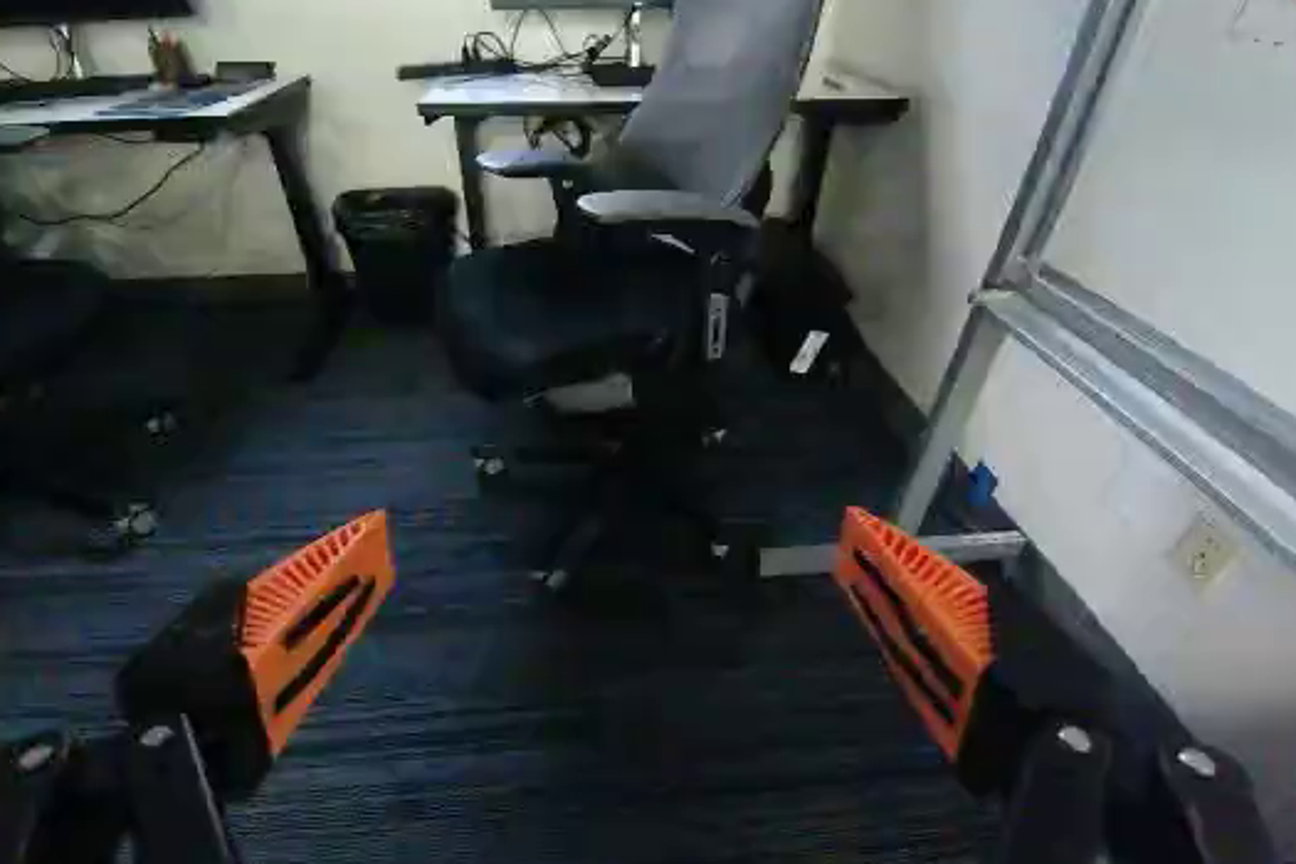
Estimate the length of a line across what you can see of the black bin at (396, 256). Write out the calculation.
Physical size ≈ 44.4 cm
Opposite edges: (396, 188), (396, 322)
Size in pixels = 322 - 188 = 134 px
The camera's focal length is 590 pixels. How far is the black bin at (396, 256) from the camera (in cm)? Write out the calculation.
Depth = focal length * physical size / size in pixels = 590 * 44.4 / 134 = 195.5 cm
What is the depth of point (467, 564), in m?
1.24
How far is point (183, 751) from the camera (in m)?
0.10
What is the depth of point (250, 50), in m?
1.75
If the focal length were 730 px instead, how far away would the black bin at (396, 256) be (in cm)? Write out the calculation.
Depth = focal length * physical size / size in pixels = 730 * 44.4 / 134 = 241.9 cm
